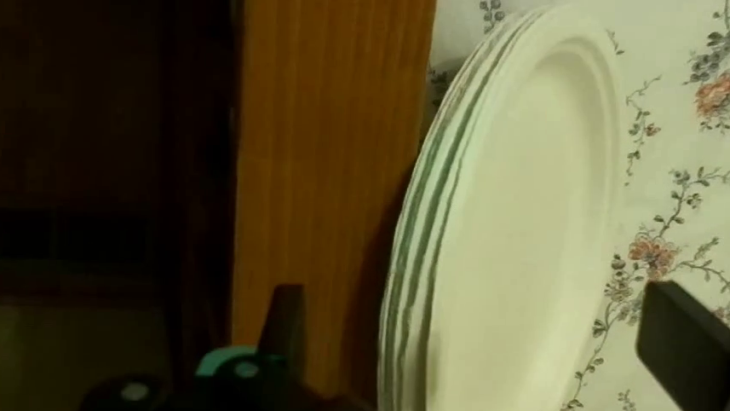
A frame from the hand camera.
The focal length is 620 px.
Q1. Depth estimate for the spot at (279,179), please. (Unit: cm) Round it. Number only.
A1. 21

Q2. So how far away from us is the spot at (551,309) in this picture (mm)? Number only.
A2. 381

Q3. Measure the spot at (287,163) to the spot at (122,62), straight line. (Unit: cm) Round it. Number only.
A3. 101

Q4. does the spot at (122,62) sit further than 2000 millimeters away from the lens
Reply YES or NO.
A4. NO

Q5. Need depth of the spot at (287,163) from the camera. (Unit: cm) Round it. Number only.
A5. 21

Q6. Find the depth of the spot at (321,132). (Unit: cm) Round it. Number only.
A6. 21

